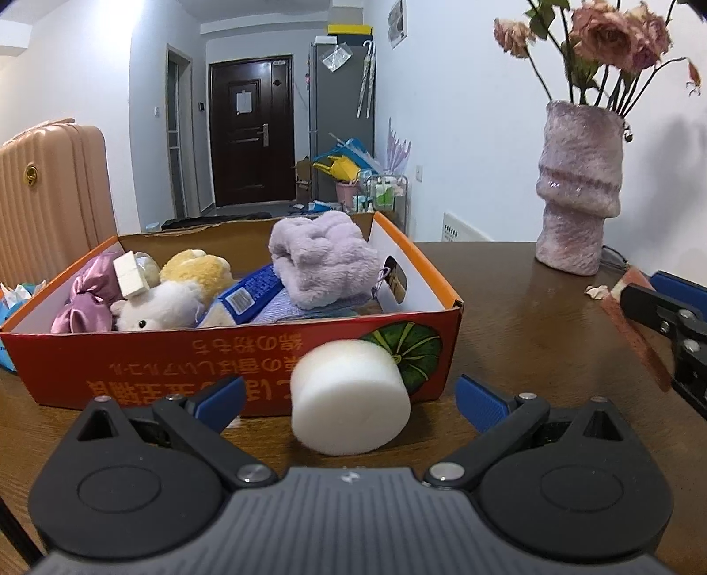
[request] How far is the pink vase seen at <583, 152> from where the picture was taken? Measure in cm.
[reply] about 31.9 cm
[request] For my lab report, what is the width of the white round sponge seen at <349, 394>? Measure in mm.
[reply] about 56 mm
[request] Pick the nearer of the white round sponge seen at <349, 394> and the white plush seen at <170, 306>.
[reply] the white round sponge
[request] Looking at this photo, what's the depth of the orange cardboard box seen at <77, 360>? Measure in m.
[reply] about 0.150 m
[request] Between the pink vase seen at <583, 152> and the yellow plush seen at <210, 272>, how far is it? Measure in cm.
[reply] about 45.2 cm
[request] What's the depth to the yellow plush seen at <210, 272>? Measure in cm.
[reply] about 26.3 cm
